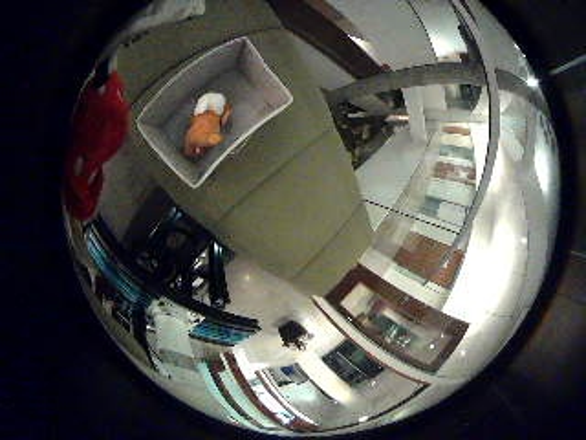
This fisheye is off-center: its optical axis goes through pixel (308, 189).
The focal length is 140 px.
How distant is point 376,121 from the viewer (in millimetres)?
6052

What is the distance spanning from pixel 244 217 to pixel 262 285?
42.62 inches

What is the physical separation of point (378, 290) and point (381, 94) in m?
6.663

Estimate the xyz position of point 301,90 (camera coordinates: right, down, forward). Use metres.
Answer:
(-0.040, -0.417, 0.527)

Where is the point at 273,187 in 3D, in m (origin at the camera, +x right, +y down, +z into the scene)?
(-0.152, 0.008, 0.559)

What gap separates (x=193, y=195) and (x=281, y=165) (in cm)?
35.5

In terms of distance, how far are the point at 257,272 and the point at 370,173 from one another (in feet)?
12.144

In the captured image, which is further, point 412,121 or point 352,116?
point 352,116

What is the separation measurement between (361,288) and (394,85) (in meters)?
5.479

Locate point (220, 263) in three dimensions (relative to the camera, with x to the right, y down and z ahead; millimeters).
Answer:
(-363, 312, 445)

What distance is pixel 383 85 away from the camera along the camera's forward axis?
11.732ft

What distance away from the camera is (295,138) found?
0.565 m

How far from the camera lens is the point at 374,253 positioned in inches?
76.70

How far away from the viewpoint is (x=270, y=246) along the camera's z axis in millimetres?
599

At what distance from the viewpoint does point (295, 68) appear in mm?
484

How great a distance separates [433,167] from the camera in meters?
3.154

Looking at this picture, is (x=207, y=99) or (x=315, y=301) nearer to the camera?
(x=207, y=99)

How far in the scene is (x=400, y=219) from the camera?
222.2 cm

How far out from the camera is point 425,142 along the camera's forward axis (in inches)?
152.86

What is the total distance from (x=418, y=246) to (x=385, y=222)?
31.04 inches

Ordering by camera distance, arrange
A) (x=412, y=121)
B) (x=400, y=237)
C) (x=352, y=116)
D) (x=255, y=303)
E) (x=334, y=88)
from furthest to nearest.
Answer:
(x=352, y=116) → (x=334, y=88) → (x=412, y=121) → (x=400, y=237) → (x=255, y=303)

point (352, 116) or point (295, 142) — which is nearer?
point (295, 142)

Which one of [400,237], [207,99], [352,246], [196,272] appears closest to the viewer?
[207,99]
